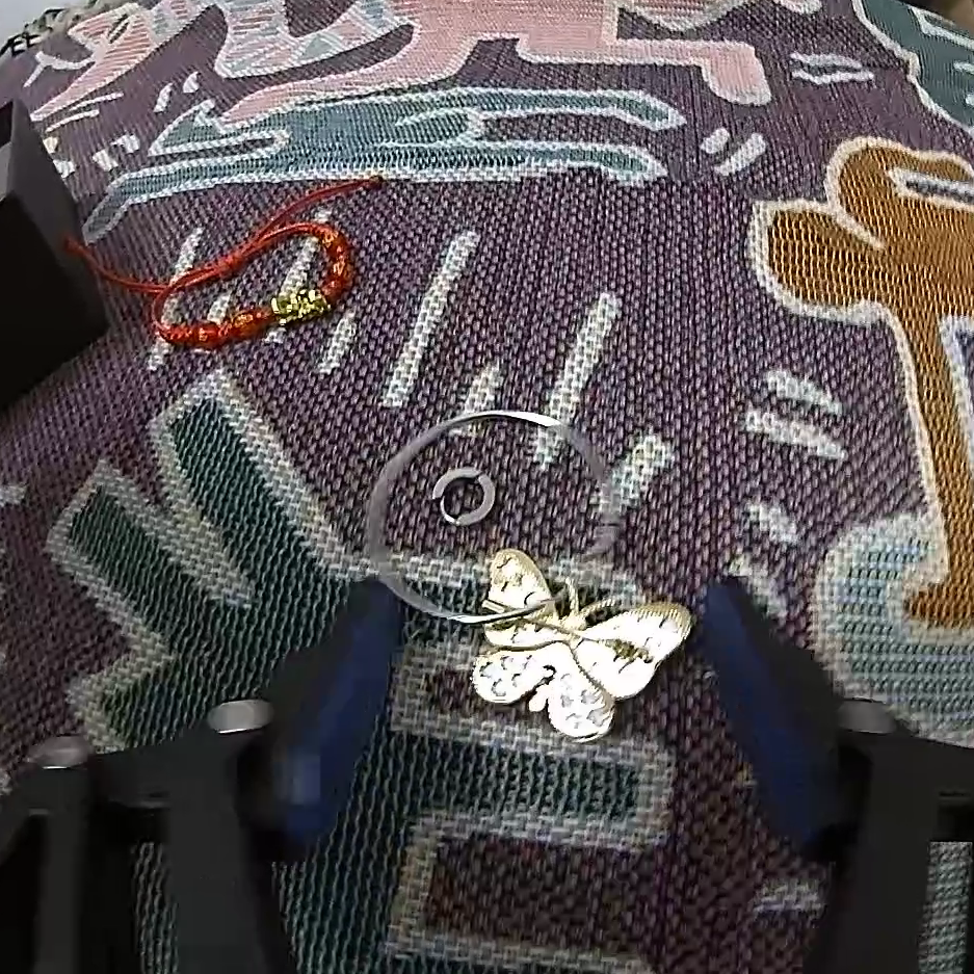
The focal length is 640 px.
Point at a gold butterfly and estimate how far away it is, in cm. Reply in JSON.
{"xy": [574, 668], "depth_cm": 11.6}
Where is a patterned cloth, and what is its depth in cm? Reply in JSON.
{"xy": [741, 218], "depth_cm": 17.9}
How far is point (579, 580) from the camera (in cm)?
12.6
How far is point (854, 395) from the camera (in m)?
0.15
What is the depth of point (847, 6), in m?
0.24
